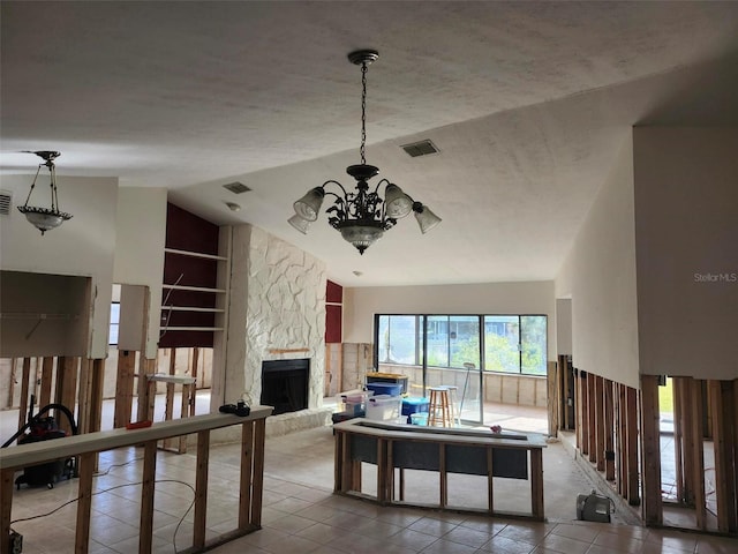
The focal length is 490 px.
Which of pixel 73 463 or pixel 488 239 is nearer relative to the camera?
pixel 73 463

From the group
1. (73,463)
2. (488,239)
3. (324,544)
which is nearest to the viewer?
(324,544)

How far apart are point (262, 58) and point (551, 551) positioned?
3671 mm

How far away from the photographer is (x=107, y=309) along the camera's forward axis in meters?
5.27

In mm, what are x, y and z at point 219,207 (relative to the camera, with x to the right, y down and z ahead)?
(-2256, -1054, 7395)

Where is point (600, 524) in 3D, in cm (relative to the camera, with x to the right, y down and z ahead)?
(186, 199, 393)

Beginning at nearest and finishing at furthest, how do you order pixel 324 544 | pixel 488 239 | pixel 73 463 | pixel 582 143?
pixel 324 544, pixel 582 143, pixel 73 463, pixel 488 239

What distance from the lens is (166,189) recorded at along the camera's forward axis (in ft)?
22.3

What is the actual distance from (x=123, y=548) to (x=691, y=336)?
4545 mm

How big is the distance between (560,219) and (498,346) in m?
4.00

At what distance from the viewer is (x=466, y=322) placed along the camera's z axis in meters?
9.57

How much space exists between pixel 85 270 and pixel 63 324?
0.97 metres

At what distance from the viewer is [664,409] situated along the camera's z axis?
9.98 m

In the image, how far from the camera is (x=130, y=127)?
10.8ft

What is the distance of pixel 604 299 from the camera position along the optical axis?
16.2 ft

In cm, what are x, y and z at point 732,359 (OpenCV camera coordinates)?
(276, 62, 371)

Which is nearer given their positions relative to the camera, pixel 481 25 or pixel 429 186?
pixel 481 25

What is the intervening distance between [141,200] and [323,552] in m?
5.04

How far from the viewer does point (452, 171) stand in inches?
204

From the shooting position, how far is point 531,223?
20.7 ft

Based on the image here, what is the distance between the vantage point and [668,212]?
12.7 ft

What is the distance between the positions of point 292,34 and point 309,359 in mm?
7378
